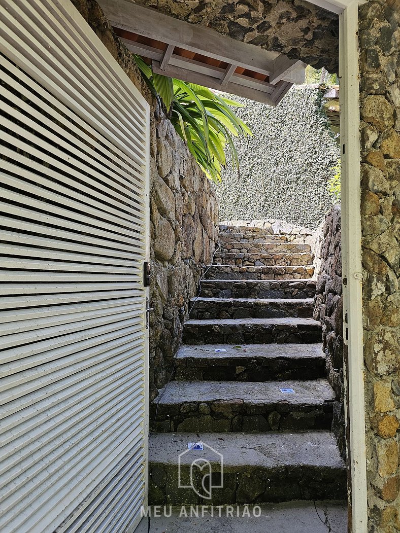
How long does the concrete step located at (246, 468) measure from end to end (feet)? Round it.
Along its longest axis, the concrete step located at (246, 468) measures 3 feet.
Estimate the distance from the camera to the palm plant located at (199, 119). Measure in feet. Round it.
From where the picture was taken, the palm plant located at (199, 119) is about 12 feet away.
